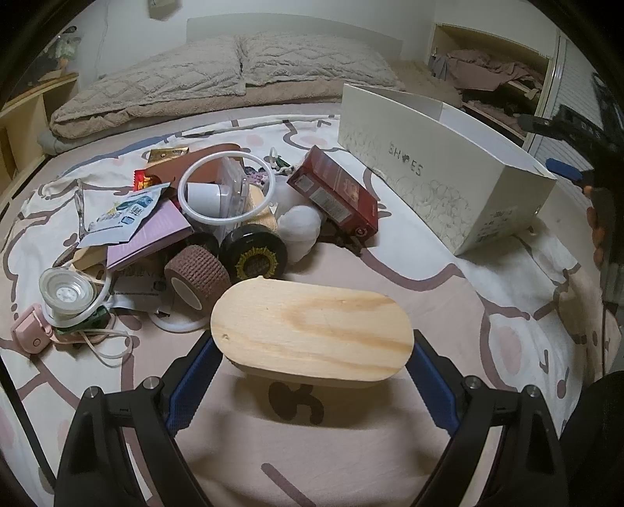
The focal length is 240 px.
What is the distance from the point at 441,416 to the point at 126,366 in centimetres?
18.7

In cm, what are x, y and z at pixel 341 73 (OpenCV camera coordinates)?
(11.8, -72.8, 67.3)

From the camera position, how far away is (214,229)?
0.543ft

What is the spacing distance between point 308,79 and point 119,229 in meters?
0.819

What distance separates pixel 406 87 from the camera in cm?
79.0

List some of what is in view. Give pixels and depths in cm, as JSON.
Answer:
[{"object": "patterned bedsheet", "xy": [507, 312], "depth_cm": 17.0}, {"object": "oval wooden board", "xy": [312, 335], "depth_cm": 9.5}]

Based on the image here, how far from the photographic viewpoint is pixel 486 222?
19.4 centimetres

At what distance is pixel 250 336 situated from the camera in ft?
0.306

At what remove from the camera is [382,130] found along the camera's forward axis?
10.76 inches

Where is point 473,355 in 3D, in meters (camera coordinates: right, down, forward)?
(0.125, 0.067, 0.143)

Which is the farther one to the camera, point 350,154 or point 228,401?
point 350,154

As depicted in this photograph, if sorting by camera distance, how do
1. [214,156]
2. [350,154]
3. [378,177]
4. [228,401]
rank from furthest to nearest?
[350,154], [378,177], [214,156], [228,401]

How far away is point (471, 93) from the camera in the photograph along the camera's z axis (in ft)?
2.856

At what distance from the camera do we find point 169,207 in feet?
0.564

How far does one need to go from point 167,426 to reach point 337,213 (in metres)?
0.186

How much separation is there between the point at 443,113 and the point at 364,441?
58.9 cm

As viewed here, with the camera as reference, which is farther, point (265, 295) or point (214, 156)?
point (214, 156)

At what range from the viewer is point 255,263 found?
0.161 metres
